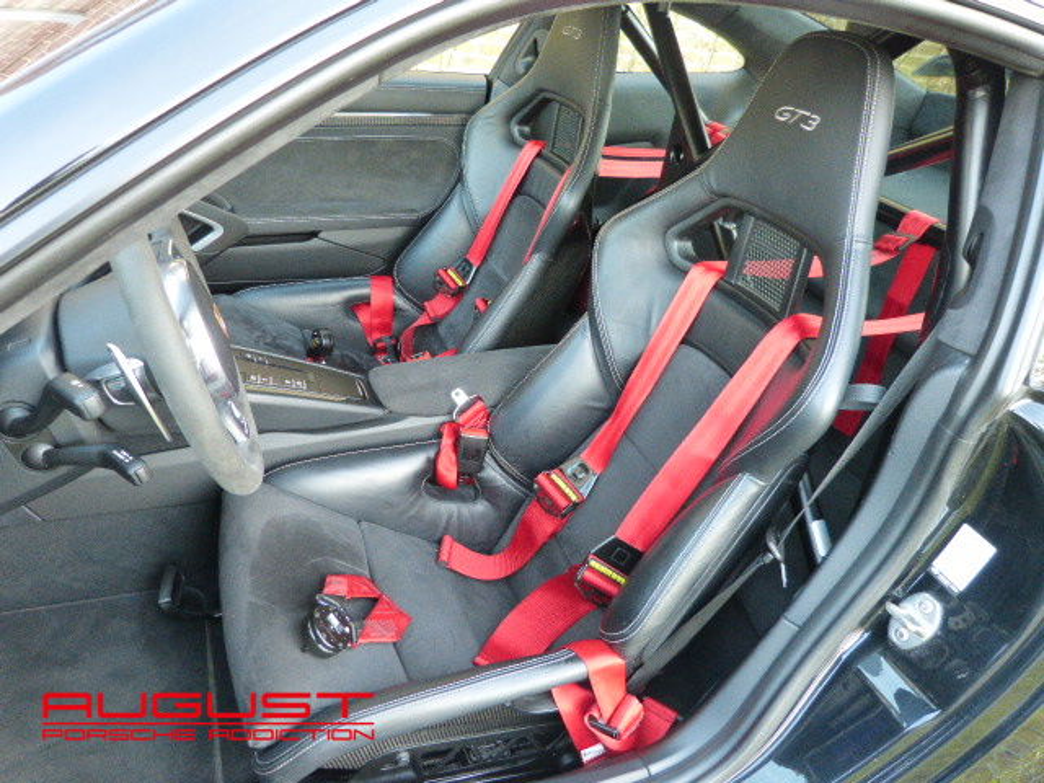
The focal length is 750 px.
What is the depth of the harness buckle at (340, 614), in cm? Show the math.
Opposite edges: (306, 620), (411, 620)
True size ≈ 16.1 cm
Size in the image = 411 - 306 = 105 px
Distance = focal length · true size / size in the image = 750 · 16.1 / 105 = 115.0 cm
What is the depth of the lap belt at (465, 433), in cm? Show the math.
Opposite edges: (470, 394), (450, 490)
True size ≈ 16.2 cm
Size in the image = √((470 - 450)² + (490 - 394)²) = 98 px
Distance = focal length · true size / size in the image = 750 · 16.2 / 98 = 124.0 cm
